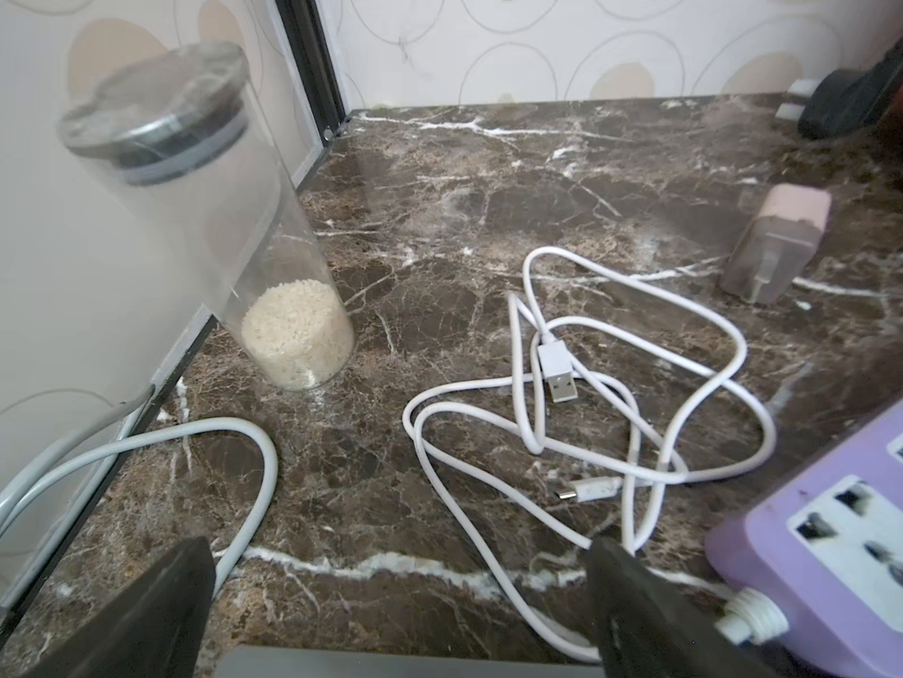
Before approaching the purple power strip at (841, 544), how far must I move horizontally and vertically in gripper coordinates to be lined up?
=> 14.6 cm to the right, then 2.4 cm down
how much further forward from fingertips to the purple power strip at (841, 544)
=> 2.2 cm
